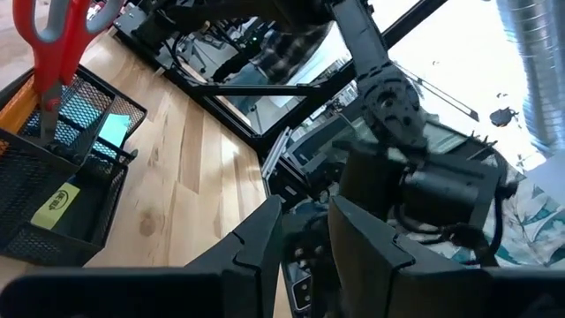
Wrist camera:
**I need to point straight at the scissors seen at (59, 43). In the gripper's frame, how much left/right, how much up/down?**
Left 6.3 inches, up 2.5 inches

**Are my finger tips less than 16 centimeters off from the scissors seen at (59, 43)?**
Nope

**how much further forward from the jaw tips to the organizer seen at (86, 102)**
Roughly 5.9 inches

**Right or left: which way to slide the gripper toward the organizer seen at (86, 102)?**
Left

